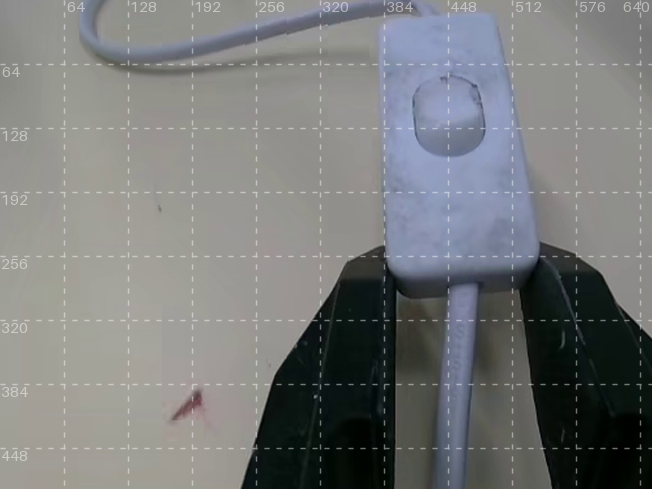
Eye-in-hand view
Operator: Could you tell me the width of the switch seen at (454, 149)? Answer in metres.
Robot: Around 0.024 m across.
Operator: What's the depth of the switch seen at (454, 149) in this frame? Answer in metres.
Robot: Depth: 0.088 m.
